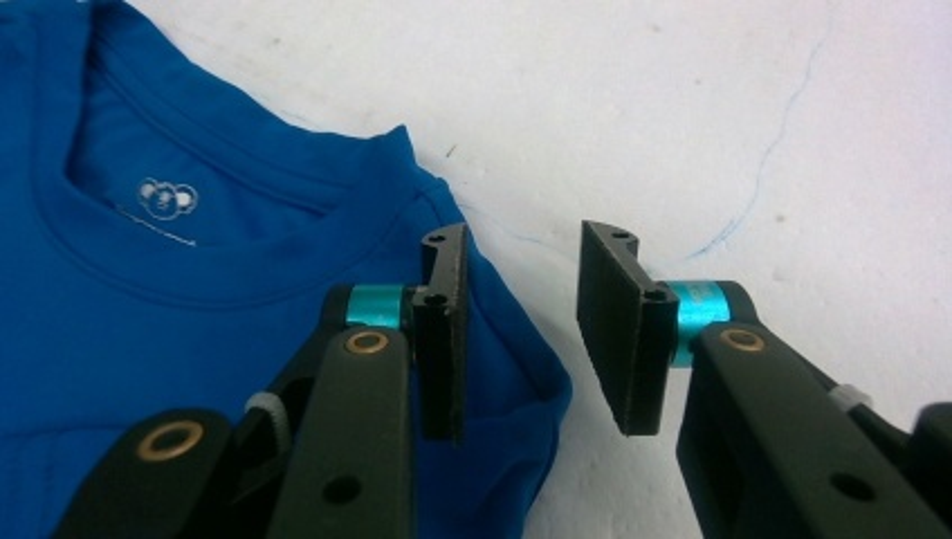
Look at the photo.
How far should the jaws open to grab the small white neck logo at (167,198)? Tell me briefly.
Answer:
Somewhere near 11mm.
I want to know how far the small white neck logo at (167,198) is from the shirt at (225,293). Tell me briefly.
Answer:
That's roughly 35mm.
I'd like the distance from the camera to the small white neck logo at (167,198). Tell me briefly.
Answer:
131mm from the camera.
